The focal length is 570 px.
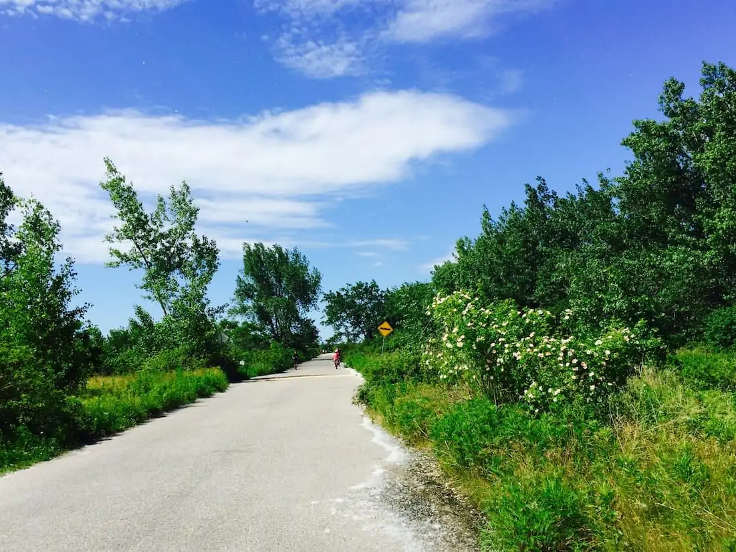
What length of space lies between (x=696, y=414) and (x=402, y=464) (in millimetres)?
4003

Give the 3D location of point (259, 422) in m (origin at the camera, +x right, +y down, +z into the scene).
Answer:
(-2.62, 3.52, 13.72)

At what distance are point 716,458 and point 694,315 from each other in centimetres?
2662

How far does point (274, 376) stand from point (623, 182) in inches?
1007

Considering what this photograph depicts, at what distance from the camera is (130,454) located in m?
9.72

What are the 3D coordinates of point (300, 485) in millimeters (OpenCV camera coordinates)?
(-861, 2671, 7266)

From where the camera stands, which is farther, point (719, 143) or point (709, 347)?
point (719, 143)

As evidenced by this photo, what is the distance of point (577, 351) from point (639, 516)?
381 centimetres

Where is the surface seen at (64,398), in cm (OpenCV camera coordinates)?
(-609, 246, 1142)

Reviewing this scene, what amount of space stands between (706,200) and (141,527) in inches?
1216

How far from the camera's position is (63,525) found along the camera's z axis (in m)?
5.77

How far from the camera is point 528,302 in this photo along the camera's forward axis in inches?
1295

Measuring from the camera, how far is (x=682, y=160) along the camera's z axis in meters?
30.6

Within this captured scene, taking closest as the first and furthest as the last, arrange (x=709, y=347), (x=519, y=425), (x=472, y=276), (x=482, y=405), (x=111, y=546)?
1. (x=111, y=546)
2. (x=519, y=425)
3. (x=482, y=405)
4. (x=709, y=347)
5. (x=472, y=276)

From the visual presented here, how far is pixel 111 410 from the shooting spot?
13342mm

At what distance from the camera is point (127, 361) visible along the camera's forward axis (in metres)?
34.6

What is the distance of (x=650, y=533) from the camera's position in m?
4.24

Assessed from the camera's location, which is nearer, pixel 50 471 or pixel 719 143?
pixel 50 471

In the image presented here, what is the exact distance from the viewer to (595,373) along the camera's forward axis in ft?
25.7

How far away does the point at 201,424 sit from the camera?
13522 millimetres

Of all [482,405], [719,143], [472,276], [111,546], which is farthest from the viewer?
[472,276]

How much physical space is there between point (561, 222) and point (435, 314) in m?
27.9
